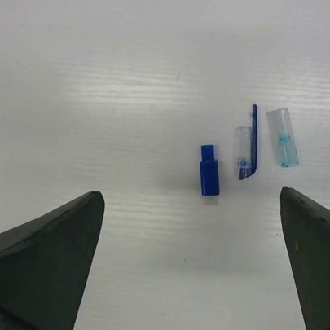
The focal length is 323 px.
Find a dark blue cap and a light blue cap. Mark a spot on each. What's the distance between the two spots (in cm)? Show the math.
Dark blue cap: at (209, 172), depth ~ 21.2 cm
Light blue cap: at (283, 148), depth ~ 20.9 cm
Difference across the image ~ 5.1 cm
Depth difference = 21.2 - 20.9 = 0.3 cm
Straight-line distance = sqrt(difference across the image**2 + depth difference**2) = sqrt(5.1**2 + 0.3**2) = 5.1 cm
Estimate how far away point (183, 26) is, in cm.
21.2
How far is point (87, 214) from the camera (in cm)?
12.8
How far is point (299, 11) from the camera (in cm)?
20.5
